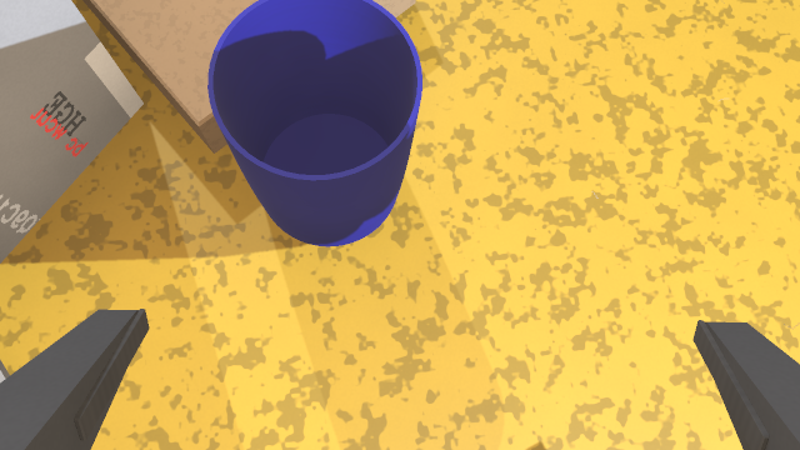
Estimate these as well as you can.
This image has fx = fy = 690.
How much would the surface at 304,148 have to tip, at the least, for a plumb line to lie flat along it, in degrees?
90
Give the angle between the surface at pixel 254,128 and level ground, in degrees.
88
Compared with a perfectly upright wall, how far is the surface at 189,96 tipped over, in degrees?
90
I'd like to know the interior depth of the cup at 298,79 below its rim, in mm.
62
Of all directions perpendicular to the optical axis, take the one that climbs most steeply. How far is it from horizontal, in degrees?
15
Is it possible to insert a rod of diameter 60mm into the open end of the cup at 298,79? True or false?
false
